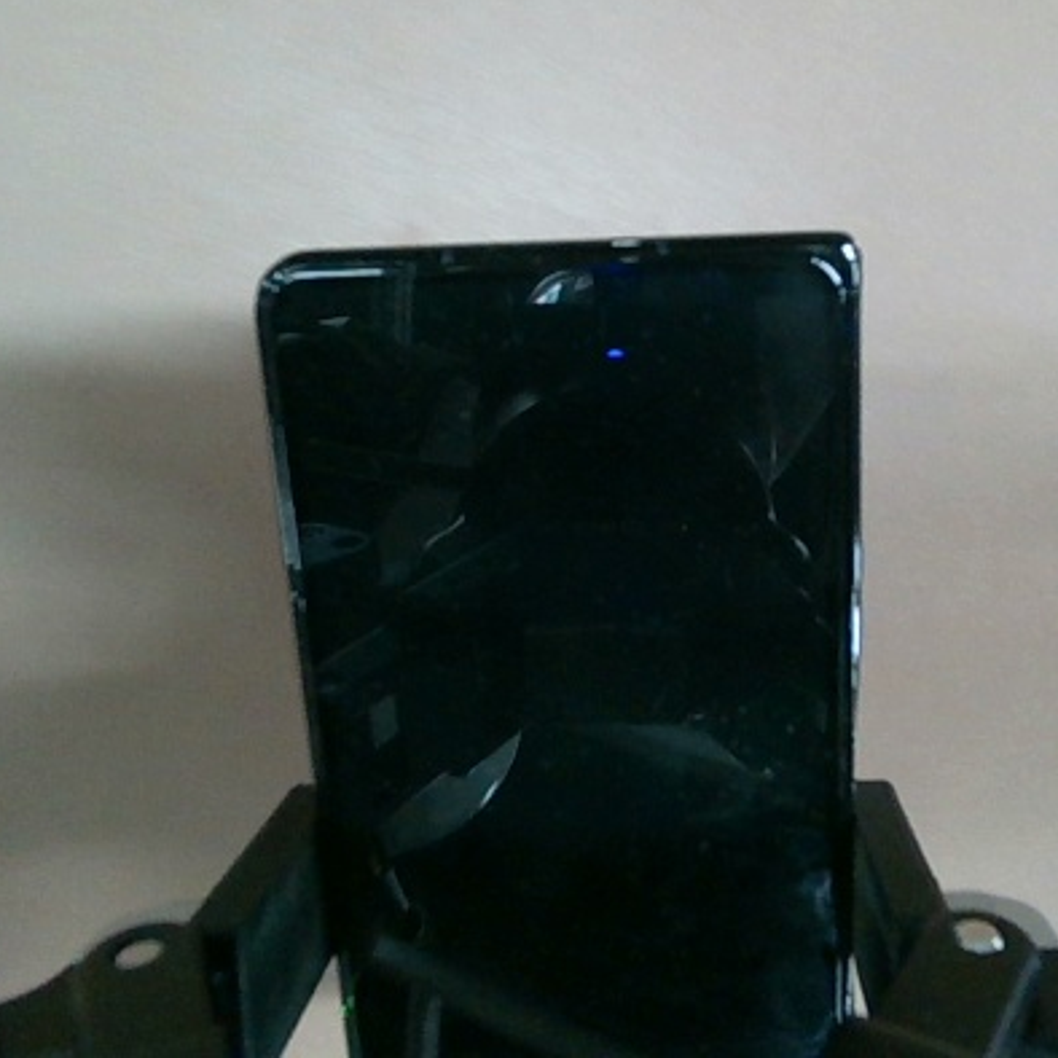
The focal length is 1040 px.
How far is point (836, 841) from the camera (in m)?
0.14
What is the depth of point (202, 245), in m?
0.22
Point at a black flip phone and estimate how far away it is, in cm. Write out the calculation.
Position in the image: (573, 479)
Endpoints: (302, 645), (855, 645)
Size in pixels = 855 − 302 = 553 px
Physical size ≈ 7.0 cm
Distance = focal length × physical size / size in pixels = 1040 × 7.0 / 553 = 13.2 cm
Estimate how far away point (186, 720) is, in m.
0.23
